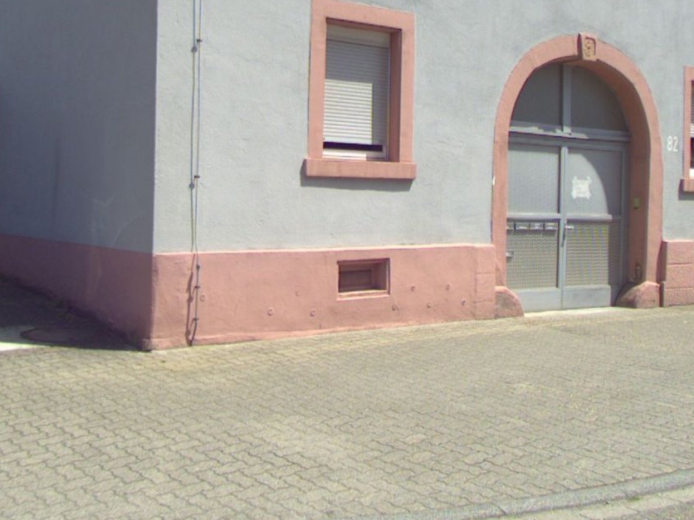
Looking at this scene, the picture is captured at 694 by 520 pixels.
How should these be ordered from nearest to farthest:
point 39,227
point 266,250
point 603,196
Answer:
point 266,250 < point 39,227 < point 603,196

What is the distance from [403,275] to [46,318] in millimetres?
3834

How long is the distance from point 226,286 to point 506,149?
4067mm

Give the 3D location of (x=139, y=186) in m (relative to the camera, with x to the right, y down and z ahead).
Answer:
(-1.94, -0.66, 7.49)

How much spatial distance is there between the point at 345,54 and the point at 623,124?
17.3 feet

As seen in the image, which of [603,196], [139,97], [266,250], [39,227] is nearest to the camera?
[139,97]

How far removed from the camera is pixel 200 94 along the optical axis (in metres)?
7.41

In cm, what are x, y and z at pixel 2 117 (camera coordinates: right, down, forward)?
(-477, -189, 1089)

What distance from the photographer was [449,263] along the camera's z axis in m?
9.42

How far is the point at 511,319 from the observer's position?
31.9ft

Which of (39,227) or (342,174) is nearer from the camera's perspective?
(342,174)

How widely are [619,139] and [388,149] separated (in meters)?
4.17

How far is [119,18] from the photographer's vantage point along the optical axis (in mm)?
7804

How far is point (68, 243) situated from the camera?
8983mm

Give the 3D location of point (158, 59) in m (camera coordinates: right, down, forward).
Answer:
(-1.69, -1.73, 7.16)

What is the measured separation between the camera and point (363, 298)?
8.72m

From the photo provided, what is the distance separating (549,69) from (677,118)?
2.49m

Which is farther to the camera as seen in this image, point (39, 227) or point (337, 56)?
point (39, 227)

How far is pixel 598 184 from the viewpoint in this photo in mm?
11509

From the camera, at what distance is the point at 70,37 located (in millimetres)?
8847

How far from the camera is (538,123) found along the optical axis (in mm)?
10688

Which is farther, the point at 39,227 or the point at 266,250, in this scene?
the point at 39,227

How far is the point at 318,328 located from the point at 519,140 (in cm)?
385
